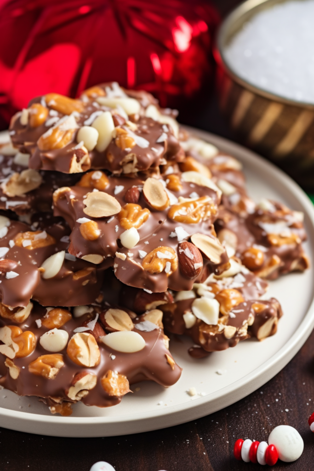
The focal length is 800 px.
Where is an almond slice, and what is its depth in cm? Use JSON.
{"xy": [124, 341], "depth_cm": 38.9}
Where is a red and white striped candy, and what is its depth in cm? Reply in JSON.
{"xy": [255, 452], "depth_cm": 37.8}
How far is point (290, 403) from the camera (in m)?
0.41
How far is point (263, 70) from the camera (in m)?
0.54
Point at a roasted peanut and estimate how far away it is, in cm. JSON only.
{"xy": [193, 210], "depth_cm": 40.7}
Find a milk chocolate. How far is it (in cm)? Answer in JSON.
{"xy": [150, 227], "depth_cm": 39.5}
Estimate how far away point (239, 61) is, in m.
0.55
